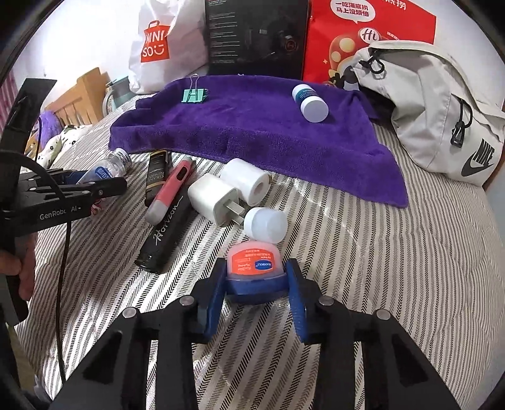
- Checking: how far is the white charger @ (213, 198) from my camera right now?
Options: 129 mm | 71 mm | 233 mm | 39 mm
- 129 mm
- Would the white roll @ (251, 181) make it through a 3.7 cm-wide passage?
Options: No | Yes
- Yes
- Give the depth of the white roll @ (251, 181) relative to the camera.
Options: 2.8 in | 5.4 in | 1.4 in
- 5.4 in
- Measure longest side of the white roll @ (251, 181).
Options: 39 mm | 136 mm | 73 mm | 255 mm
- 39 mm
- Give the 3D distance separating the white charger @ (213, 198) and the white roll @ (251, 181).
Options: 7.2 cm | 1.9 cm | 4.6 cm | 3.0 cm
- 3.0 cm
